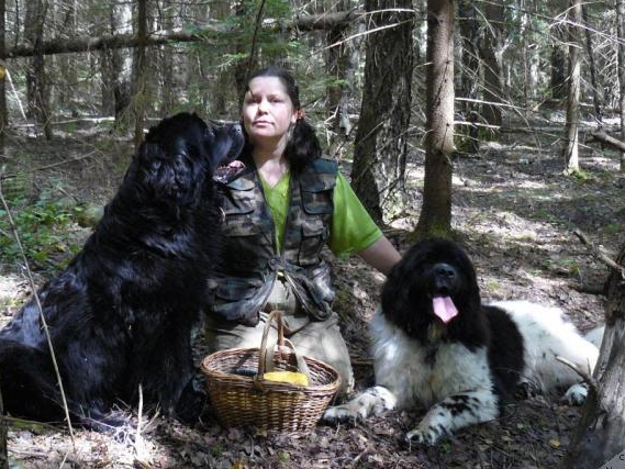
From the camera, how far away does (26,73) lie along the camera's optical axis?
33.2 ft

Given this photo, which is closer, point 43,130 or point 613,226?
point 613,226

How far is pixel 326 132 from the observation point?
7780 millimetres

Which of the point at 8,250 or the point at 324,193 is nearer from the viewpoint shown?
the point at 324,193

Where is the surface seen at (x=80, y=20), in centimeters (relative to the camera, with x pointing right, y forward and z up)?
(-435, 1212, 402)

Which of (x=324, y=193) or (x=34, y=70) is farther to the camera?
(x=34, y=70)

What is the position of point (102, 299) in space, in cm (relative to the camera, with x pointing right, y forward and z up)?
(-111, 341, -34)

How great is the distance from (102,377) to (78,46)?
8.23 m

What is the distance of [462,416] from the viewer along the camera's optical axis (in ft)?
12.5

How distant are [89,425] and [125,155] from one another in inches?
227

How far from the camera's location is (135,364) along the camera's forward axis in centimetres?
358

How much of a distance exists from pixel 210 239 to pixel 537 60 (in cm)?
2202

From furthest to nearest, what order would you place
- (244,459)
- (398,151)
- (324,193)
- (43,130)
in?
(43,130), (398,151), (324,193), (244,459)

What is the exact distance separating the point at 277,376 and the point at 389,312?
3.41 ft

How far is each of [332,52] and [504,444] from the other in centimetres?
596

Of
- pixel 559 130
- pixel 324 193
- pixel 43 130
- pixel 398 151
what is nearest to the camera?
pixel 324 193

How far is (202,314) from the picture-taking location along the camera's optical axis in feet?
13.0

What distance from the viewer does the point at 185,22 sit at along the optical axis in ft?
31.2

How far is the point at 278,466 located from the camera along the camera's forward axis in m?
3.23

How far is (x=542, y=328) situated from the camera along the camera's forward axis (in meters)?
4.68

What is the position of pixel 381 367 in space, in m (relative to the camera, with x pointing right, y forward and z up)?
(0.45, 4.17, -0.86)

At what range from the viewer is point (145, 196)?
11.3 feet

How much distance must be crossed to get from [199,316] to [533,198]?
8.39m
